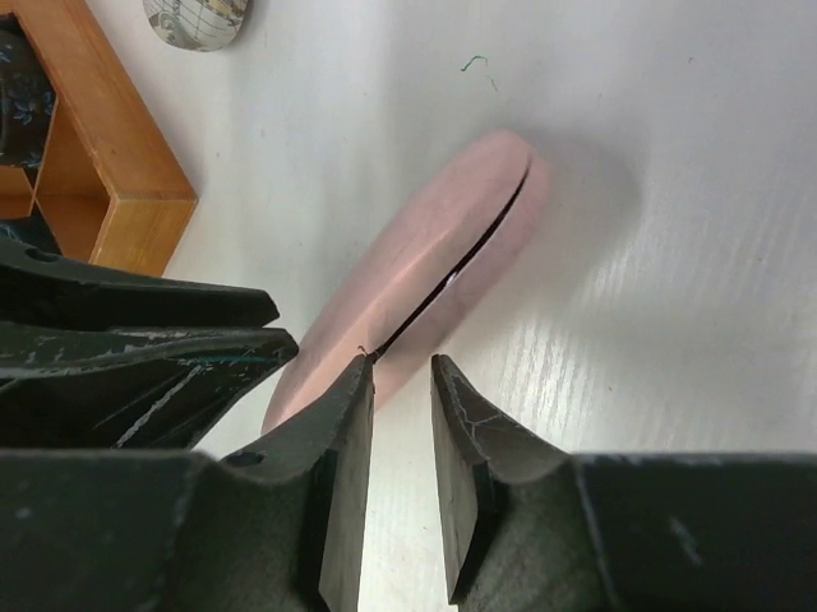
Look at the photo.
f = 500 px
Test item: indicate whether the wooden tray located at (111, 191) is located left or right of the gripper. Left.
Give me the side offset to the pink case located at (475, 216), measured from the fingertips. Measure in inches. Right: 0.8 inches.
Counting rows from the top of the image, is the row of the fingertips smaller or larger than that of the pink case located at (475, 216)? Larger.
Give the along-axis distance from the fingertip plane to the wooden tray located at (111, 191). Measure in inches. About 5.4 inches.
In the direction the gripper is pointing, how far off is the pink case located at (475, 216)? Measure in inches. About 1.1 inches.
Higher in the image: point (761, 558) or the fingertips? The fingertips.
